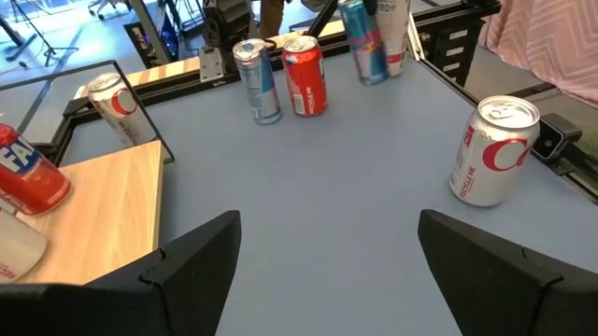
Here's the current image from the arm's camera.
**Question:** Moving a pointer leftward across the image, is the silver-and-red cola can at (x=503, y=126) reached after the red can at (x=302, y=54)?
**Answer:** no

**Question:** Suppose I mirror this picture across its horizontal axis. Would the silver-and-red cola can at (x=503, y=126) then appear on the left or right?
**Answer:** right

**Question:** Suppose a straight sweep across the picture passes the white can at (x=389, y=15) and then the slim blue-and-silver can at (x=249, y=50). Does it end on the left or right side?
**Answer:** left

**Question:** Would a depth camera at this viewpoint give the silver-and-red cola can at (x=503, y=126) a greater depth reading than the slim blue-and-silver can at (x=249, y=50)?
**Answer:** no

**Question:** Drawing a vertical line through the white can at (x=389, y=15), how many of the slim blue-and-silver can at (x=249, y=50) and the white can at (x=389, y=15) lie strictly to its left in the picture: one or none?
**Answer:** one

